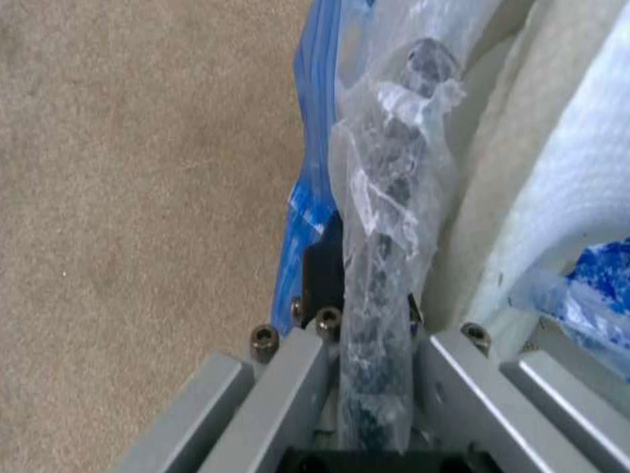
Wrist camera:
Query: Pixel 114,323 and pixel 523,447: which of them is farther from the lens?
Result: Pixel 114,323.
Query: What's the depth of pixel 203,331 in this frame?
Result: Approx. 0.343m.
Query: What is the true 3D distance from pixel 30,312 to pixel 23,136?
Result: Approx. 0.151m.
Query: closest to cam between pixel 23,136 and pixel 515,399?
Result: Pixel 515,399.
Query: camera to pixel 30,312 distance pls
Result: Approx. 0.339m.
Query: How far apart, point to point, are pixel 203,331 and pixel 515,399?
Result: Approx. 0.321m.
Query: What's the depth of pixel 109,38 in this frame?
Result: Approx. 0.380m.
